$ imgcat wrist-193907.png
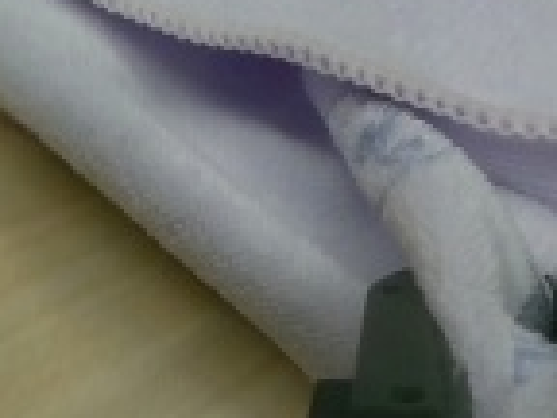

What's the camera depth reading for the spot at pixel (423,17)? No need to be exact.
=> 6 inches
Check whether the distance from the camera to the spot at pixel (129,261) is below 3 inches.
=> no
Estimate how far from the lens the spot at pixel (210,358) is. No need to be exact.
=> 5 inches
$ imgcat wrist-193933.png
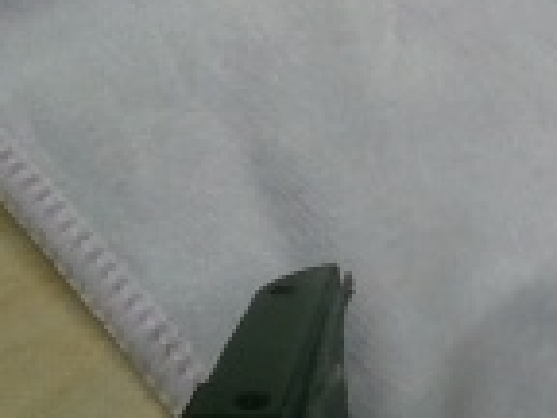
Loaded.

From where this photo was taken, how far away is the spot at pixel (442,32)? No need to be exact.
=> 6 inches
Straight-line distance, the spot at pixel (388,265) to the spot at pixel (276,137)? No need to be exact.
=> 1 inch
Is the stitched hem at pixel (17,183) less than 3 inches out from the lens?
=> no
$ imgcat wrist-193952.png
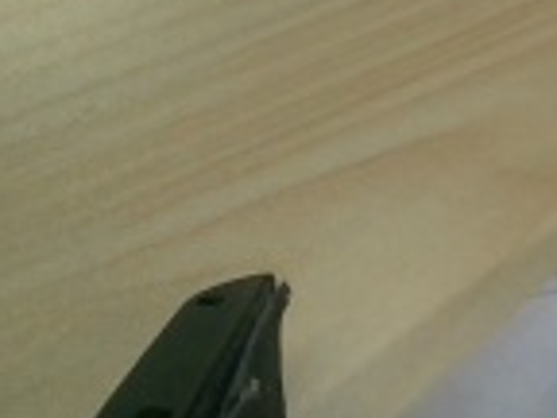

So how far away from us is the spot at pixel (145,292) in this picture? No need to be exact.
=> 5 inches
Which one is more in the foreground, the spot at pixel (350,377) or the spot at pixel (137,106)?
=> the spot at pixel (350,377)
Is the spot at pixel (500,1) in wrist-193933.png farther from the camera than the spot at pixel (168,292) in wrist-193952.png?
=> yes
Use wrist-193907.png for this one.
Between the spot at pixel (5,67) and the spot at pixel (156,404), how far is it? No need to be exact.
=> 2 inches
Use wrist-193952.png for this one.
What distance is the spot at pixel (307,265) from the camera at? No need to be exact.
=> 5 inches
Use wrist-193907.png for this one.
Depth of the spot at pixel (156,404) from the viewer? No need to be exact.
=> 5 inches
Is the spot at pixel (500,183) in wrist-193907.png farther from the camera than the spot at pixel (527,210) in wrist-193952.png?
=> no
